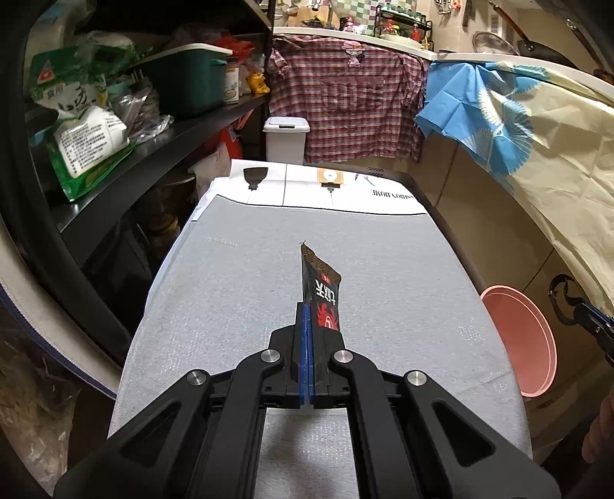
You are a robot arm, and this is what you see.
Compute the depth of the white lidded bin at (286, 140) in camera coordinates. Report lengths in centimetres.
Approximately 91.3 centimetres.
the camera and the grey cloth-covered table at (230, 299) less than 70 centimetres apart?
Yep.
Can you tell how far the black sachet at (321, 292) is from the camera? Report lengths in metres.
Approximately 0.137 metres.
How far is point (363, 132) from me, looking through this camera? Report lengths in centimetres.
Approximately 107.7 centimetres.
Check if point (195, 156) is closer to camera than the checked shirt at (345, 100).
Yep.
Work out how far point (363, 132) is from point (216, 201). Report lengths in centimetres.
Approximately 96.6 centimetres.
